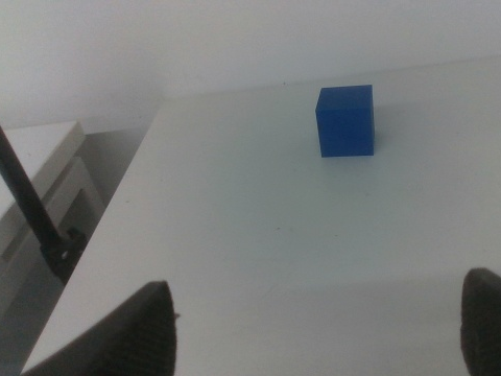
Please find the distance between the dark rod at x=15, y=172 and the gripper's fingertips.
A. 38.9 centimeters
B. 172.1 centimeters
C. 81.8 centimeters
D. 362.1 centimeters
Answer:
A. 38.9 centimeters
